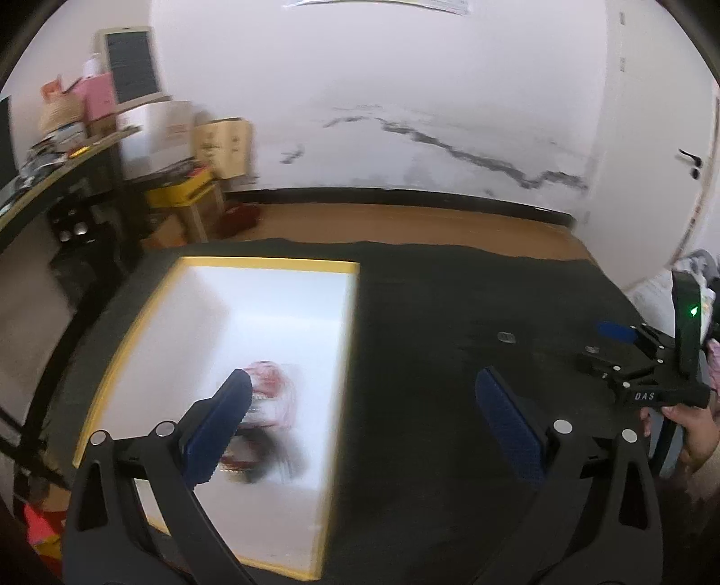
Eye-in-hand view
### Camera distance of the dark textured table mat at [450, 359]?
348 mm

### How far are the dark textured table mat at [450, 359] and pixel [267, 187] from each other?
1585 mm

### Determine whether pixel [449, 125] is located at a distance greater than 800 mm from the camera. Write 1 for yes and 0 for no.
1

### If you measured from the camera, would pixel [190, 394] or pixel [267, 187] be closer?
Pixel [190, 394]

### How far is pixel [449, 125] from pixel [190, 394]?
1614 mm

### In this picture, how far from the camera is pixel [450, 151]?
1388 mm

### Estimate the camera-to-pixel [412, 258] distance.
504 mm

